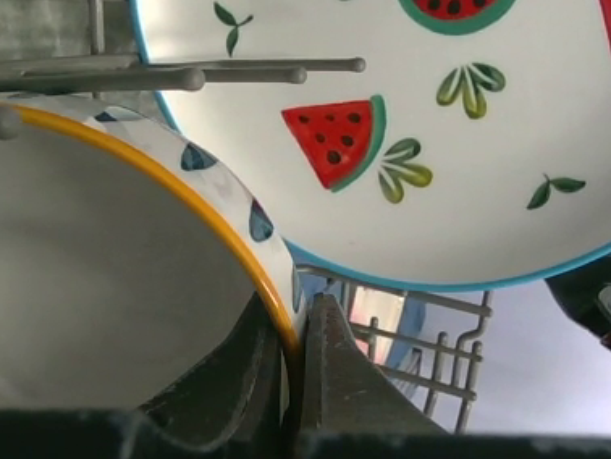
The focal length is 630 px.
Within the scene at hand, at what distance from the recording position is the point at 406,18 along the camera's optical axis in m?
0.21

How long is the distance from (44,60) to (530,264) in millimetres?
182

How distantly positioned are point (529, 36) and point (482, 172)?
1.79 inches

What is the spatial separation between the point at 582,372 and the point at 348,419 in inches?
38.78

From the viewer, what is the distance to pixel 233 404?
0.08 m

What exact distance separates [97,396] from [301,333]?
0.08 meters

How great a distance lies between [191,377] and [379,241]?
0.437 feet

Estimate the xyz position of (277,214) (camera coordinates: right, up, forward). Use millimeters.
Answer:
(-10, 5, 224)

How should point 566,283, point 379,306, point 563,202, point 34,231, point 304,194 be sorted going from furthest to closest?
point 379,306 > point 566,283 > point 304,194 > point 563,202 > point 34,231

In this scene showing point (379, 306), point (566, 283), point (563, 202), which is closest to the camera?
point (563, 202)

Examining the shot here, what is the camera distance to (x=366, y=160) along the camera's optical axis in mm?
220

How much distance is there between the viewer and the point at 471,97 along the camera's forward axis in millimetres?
207

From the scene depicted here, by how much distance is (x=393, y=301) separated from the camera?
76.2 cm

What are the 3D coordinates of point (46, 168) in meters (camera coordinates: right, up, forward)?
(-0.057, 0.013, 0.141)

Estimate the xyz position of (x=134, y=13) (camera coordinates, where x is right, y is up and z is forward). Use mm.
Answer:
(-58, 74, 218)

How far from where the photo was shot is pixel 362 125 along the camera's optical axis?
21.8cm

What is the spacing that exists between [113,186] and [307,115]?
0.10 metres

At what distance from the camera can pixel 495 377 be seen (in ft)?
3.32

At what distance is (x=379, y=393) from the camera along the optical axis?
8.6 centimetres

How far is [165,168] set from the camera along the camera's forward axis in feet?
0.37

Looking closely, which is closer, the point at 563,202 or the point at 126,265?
the point at 126,265

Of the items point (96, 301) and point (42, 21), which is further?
point (42, 21)
